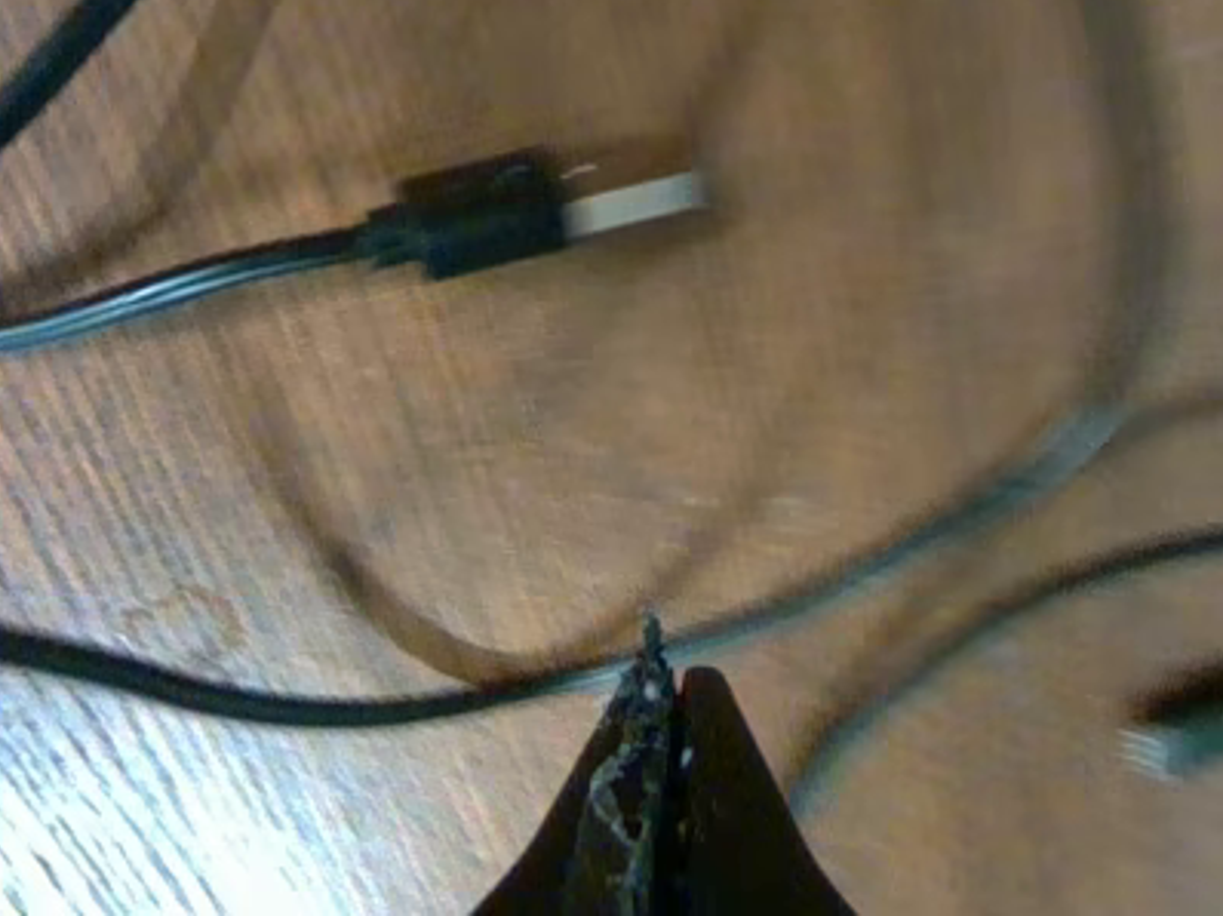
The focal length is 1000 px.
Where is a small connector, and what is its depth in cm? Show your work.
Position in the image: (483, 213)
Endpoints: (522, 153), (547, 254)
Size in the image = √((547 - 522)² + (254 - 153)²) = 104 px
Actual size ≈ 1.2 cm
Distance from the camera = focal length × actual size / size in the image = 1000 × 1.2 / 104 = 11.5 cm
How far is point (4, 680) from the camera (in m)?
0.11
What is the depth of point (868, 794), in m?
0.16
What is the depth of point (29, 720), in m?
0.11
